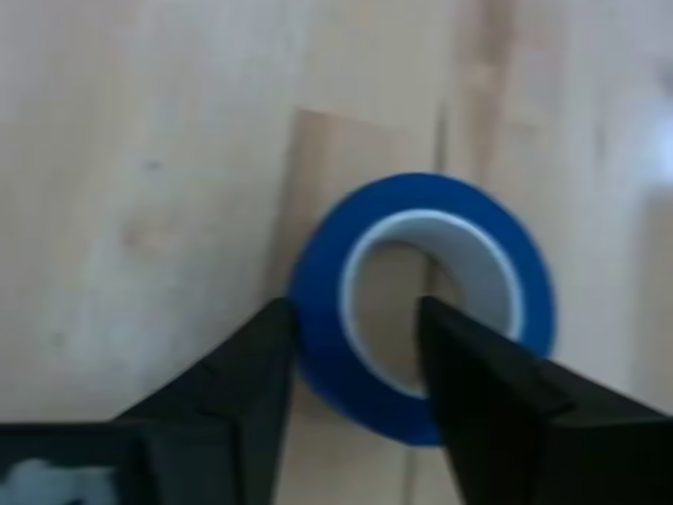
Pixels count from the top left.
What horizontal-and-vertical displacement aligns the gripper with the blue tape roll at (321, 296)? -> 0.010 m left; 0.007 m up
